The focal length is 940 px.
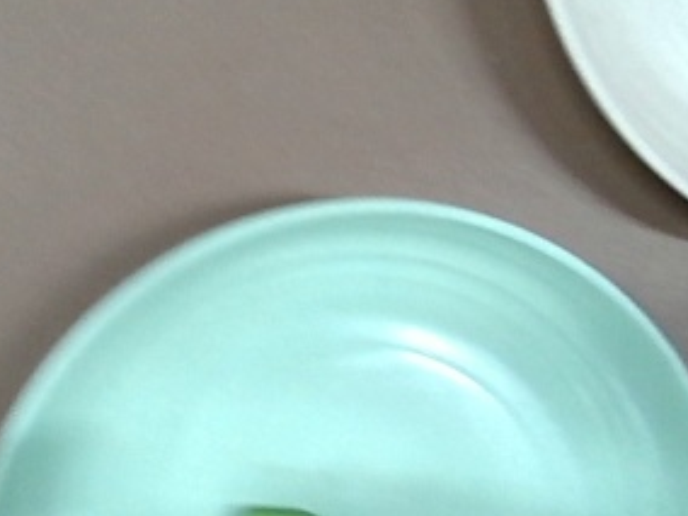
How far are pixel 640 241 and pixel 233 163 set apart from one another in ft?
0.385

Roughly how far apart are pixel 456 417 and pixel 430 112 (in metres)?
0.083

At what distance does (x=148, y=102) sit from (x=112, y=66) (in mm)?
13

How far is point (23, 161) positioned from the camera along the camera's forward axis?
238mm

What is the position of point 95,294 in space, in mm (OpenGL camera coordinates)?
(-65, -10, -243)

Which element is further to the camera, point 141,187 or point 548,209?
point 548,209

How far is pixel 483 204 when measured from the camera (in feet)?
0.861

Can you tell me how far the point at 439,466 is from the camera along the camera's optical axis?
0.257m

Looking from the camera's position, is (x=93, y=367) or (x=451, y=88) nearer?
(x=93, y=367)

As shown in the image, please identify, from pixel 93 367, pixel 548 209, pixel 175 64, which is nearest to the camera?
pixel 93 367

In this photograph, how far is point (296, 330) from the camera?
24.4cm

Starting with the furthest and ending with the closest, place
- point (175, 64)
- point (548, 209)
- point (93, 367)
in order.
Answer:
1. point (548, 209)
2. point (175, 64)
3. point (93, 367)

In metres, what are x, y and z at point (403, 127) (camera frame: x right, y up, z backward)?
(0.016, 0.035, -0.257)

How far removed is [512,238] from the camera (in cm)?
23.6

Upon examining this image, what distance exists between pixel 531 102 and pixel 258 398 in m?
0.110

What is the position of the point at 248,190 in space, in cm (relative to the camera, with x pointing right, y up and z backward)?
(-2.6, 1.8, -25.0)

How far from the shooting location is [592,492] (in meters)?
0.261

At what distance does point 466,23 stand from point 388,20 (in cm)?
2.1

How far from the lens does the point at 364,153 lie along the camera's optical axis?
25.5cm

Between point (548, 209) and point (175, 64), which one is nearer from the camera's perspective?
point (175, 64)

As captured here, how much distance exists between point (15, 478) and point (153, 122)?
0.096 m

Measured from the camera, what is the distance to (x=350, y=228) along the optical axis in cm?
23.3

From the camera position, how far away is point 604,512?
26.1cm
